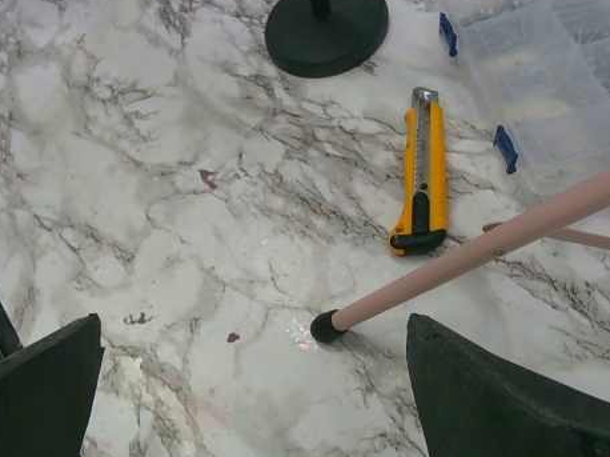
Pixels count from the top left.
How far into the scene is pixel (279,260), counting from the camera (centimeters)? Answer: It's about 40.0 centimeters away.
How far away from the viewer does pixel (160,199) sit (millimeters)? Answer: Estimated at 452 millimeters.
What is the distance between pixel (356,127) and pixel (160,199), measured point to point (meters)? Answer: I get 0.178 meters.
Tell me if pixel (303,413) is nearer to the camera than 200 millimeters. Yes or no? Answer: No
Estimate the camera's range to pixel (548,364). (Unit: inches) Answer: It's 12.9 inches away.
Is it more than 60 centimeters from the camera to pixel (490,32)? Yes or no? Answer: No
